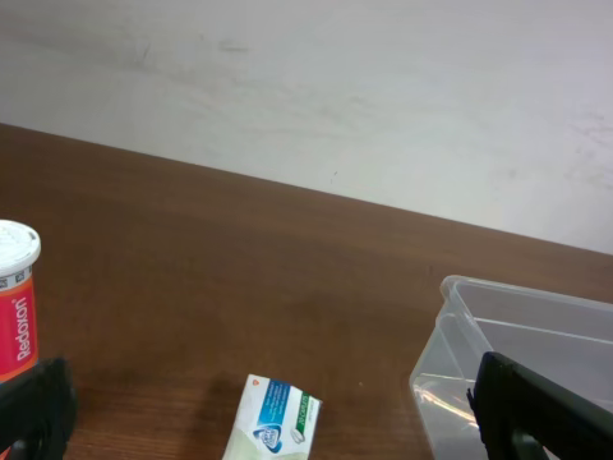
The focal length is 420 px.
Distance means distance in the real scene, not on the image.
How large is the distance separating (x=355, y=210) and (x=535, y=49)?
0.319 meters

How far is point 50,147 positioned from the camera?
1.754ft

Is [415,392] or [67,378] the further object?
[415,392]

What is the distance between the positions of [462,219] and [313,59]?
0.354 m

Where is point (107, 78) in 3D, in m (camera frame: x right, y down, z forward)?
(-0.270, -0.206, 0.544)

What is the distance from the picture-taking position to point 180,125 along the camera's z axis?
583 mm

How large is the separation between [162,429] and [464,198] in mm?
572

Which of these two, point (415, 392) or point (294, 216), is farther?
point (294, 216)

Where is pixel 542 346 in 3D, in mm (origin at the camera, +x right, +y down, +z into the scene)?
(194, 97, 354)

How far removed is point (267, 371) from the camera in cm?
31.5

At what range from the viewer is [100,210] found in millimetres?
439

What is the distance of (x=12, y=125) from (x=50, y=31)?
149 mm

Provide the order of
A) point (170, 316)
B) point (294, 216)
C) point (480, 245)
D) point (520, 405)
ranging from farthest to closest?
1. point (480, 245)
2. point (294, 216)
3. point (170, 316)
4. point (520, 405)

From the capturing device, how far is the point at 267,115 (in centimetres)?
58.6

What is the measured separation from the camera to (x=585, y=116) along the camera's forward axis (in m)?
0.623

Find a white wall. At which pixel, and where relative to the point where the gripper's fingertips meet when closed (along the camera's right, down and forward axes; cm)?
[381, 88], offset (11.0, -22.9, 48.6)

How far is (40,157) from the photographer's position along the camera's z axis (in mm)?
503

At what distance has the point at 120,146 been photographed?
0.590m
